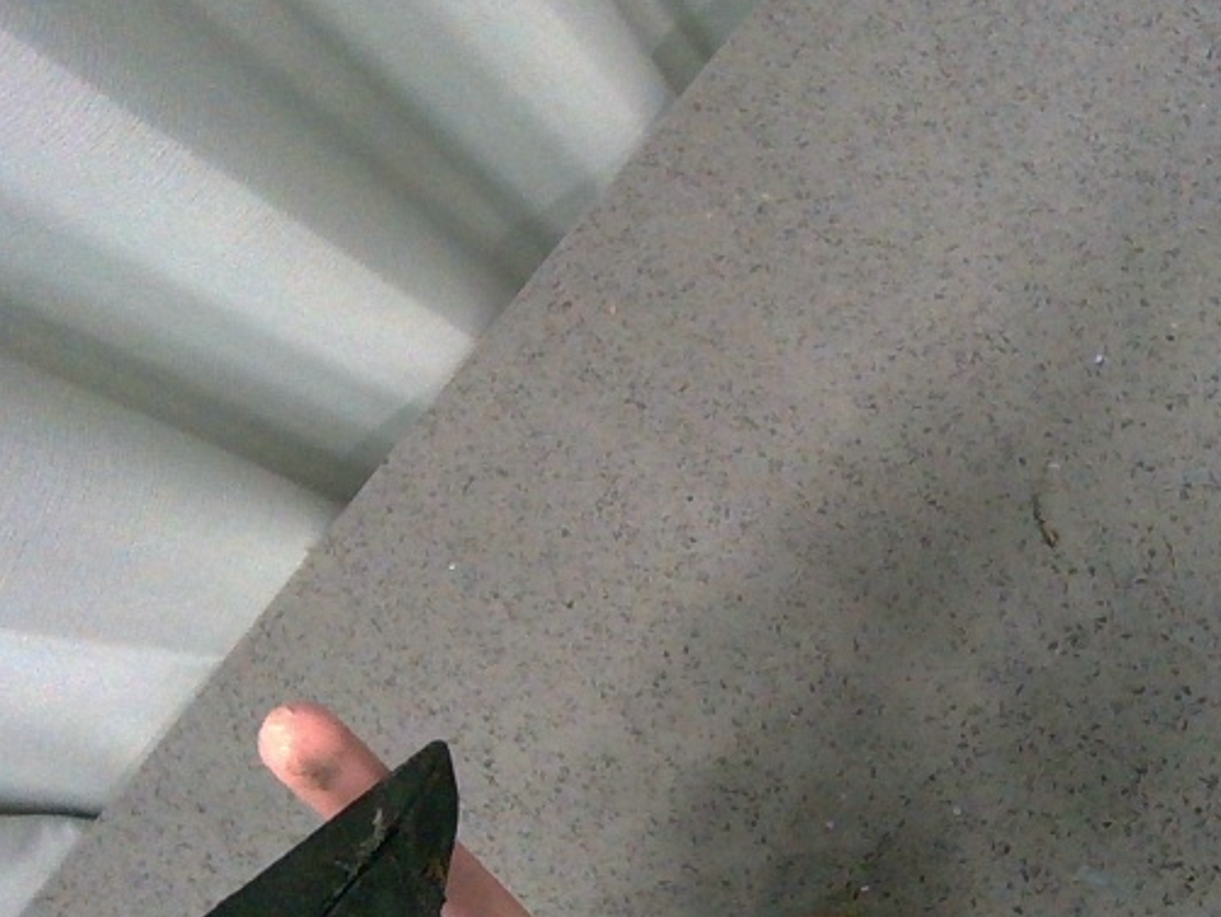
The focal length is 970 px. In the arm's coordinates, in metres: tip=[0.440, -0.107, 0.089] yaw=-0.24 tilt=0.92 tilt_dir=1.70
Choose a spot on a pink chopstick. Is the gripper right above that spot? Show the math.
Pink chopstick: pixel (310, 752)
Spot straight below the gripper: (1076, 831)
Error right in the image ≈ -0.038 m
Error up in the image ≈ -0.001 m
Image right, in the arm's axes = (cos(yaw), sin(yaw)) = (cos(-0.24), sin(-0.24)) = (0.971, -0.238)
Image up, in the arm's axes = (-sin(yaw), cos(yaw)) = (0.238, 0.971)
Move = error right × image right + error up × image up = -0.038 × (0.971, -0.238) + (-0.001) × (0.238, 0.971) = (-0.037, 0.008) m
Goal = tip + move = (0.440, -0.107) + (-0.037, 0.008) = (0.403, -0.099) m
Distance to move = √((-0.037)² + 0.008²) = 0.038 m
Lined up (within 0.02 m)? 0.038 ≥ 0.02, so no
